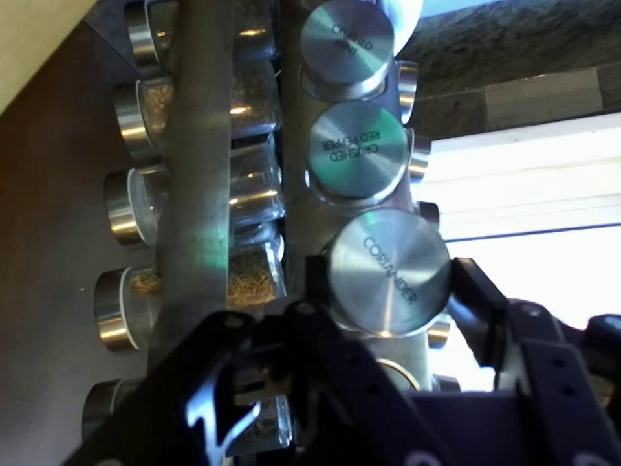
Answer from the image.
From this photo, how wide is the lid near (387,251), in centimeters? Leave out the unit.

3.9

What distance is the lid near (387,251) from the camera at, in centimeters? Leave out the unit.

15.3

